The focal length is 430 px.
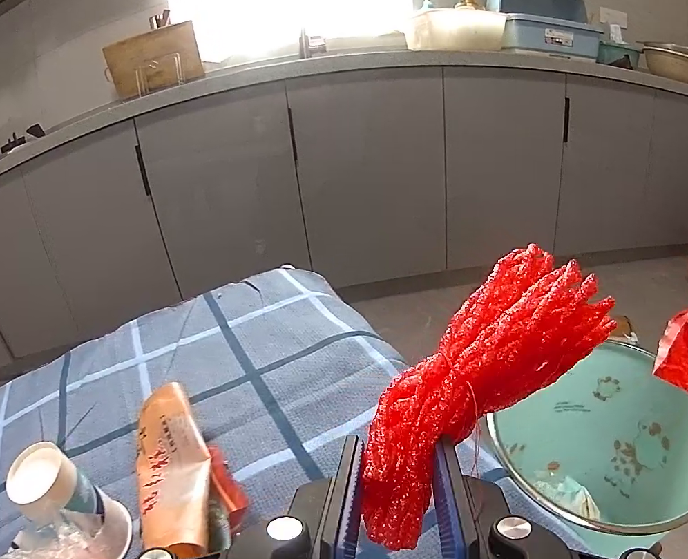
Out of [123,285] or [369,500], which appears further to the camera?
[123,285]

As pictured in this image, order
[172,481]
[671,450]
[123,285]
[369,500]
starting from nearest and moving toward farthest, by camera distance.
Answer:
[369,500], [172,481], [671,450], [123,285]

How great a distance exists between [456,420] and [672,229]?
1.821 m

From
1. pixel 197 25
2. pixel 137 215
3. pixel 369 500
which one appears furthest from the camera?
pixel 197 25

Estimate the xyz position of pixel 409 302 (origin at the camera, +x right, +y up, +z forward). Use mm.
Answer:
(209, -72, 1359)

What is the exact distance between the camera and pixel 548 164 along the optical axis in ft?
3.957

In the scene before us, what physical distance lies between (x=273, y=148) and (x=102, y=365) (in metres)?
0.822

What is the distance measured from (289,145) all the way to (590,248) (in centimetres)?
109.7

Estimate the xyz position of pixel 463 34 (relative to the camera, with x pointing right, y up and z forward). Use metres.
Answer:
(0.305, 0.699, 1.022)

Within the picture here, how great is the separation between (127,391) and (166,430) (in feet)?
0.520

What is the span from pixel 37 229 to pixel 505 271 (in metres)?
1.415

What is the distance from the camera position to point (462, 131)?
114.2cm

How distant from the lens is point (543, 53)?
4.059 ft

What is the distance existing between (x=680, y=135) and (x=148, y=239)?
1.857m

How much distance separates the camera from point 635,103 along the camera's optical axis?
3.649 ft

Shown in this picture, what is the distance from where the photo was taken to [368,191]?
1202mm

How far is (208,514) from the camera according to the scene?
195 millimetres

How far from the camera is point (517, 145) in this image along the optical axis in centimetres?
117.1

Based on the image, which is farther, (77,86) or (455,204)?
(77,86)

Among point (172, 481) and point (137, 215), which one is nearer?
point (172, 481)

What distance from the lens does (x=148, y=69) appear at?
1.297m

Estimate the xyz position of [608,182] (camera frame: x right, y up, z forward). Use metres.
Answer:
(0.894, 0.372, 1.247)

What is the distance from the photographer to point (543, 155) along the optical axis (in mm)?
1190
